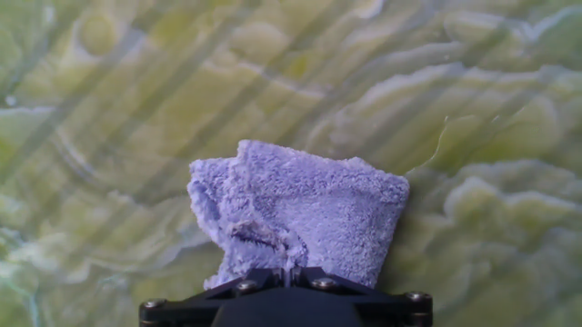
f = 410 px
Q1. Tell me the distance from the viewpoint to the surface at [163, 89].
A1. Seen from the camera, the surface at [163, 89] lies at a depth of 0.257 metres.

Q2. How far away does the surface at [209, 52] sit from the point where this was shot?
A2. The range from the camera to the surface at [209, 52] is 0.251 metres.

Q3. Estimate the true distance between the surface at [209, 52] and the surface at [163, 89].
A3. The surface at [163, 89] lies at a distance from the surface at [209, 52] of about 0.037 metres.

